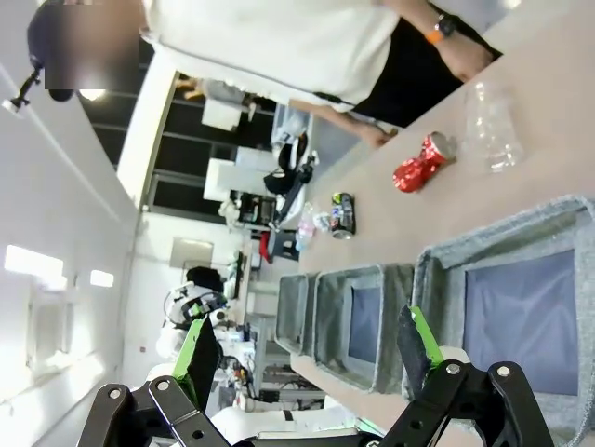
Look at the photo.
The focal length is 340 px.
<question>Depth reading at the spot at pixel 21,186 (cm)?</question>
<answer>187 centimetres</answer>
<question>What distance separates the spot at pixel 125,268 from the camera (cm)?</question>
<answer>474 centimetres</answer>
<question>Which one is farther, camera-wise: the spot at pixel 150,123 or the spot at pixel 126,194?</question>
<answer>the spot at pixel 150,123</answer>
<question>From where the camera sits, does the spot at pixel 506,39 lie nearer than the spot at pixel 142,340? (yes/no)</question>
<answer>yes</answer>
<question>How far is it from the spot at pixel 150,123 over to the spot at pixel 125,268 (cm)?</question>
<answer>241 centimetres</answer>
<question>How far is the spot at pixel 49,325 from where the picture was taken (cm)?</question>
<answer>237 centimetres</answer>
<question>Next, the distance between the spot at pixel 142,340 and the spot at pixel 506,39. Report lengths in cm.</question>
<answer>562 centimetres</answer>
